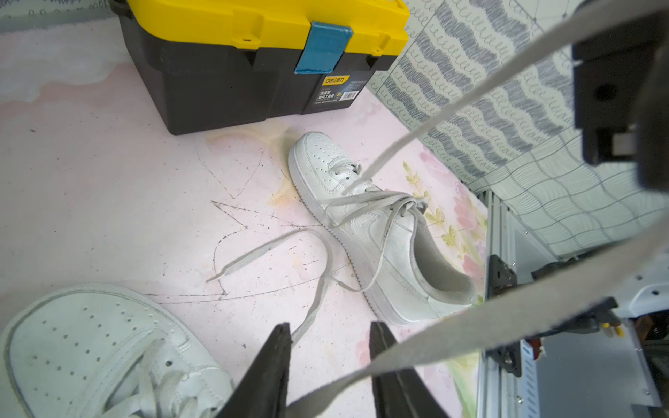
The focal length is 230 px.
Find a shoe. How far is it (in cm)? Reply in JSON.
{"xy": [412, 283], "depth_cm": 25.4}
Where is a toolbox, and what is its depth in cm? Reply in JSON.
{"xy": [235, 61], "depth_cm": 23.5}
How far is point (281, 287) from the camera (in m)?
0.27
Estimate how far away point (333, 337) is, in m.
0.28
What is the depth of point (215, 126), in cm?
30.9
